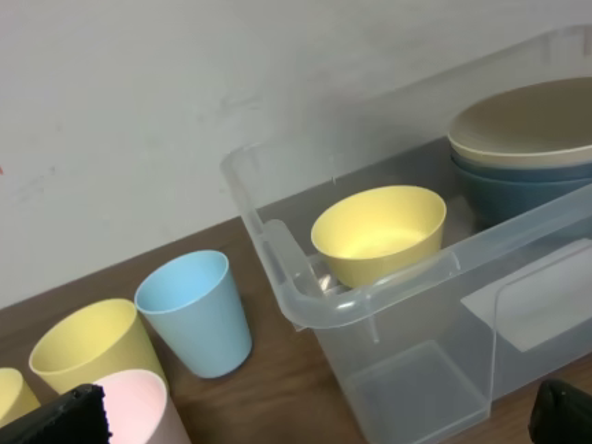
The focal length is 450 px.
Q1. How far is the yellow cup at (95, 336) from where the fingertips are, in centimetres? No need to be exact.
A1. 31

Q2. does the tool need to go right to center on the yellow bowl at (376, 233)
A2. Yes.

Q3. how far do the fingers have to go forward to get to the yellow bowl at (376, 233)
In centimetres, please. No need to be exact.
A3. 33

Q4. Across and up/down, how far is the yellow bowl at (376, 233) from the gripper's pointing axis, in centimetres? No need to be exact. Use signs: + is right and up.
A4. [7, -11]

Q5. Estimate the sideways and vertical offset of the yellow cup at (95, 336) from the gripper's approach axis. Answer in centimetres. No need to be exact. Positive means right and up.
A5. [-17, -14]

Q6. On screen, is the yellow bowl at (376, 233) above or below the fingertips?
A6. Above.

